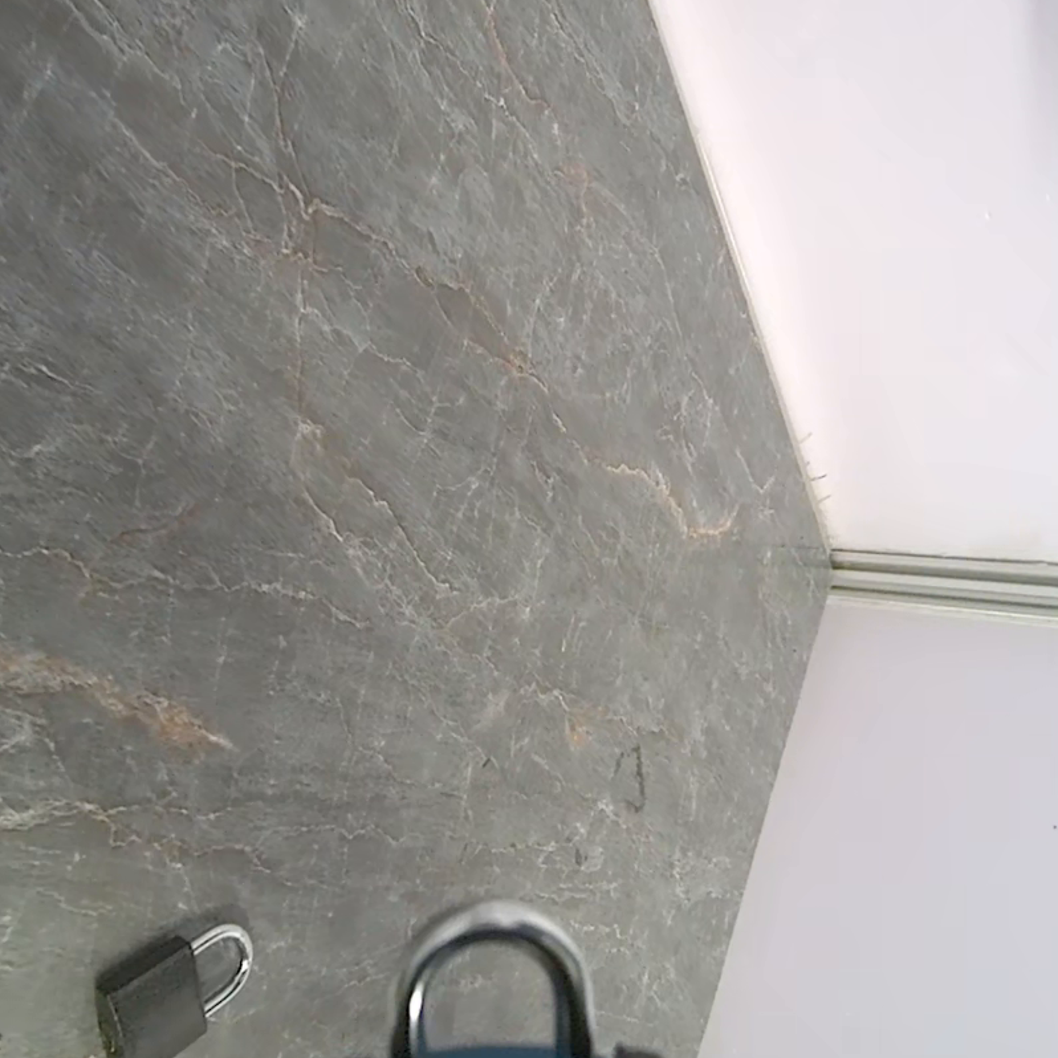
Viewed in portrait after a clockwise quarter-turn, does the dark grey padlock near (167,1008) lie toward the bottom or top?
Top.
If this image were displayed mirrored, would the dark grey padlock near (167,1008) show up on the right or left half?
Right.
